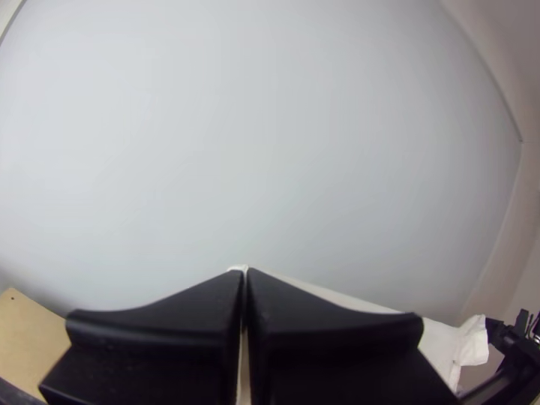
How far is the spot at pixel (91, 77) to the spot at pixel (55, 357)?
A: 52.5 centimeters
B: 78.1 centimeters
A
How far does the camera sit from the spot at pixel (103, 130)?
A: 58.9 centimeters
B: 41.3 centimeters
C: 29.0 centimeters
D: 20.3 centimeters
B
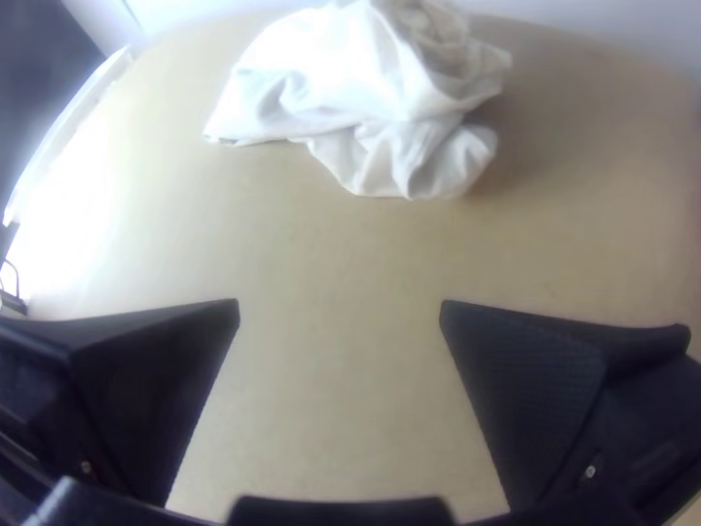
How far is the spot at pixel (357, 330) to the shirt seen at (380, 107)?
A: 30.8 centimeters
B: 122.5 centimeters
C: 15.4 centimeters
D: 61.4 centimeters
C
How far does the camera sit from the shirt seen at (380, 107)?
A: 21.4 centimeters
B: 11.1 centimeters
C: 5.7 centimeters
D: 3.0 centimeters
A
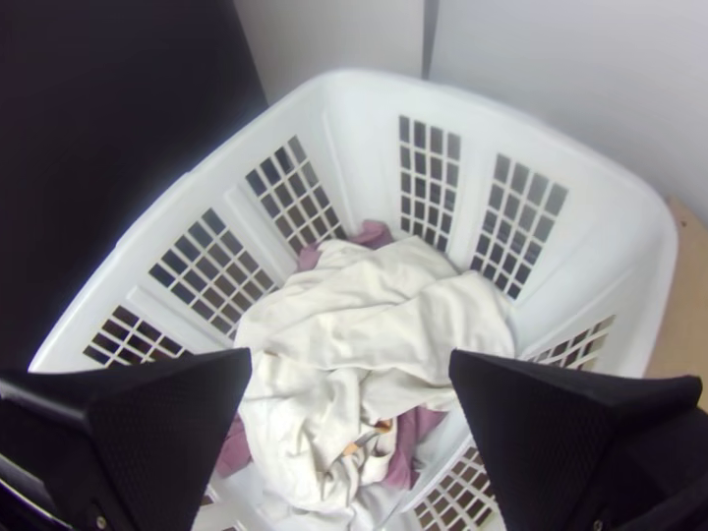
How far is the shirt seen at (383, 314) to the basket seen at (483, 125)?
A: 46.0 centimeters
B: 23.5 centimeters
B
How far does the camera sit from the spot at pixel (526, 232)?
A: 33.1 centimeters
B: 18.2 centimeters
A
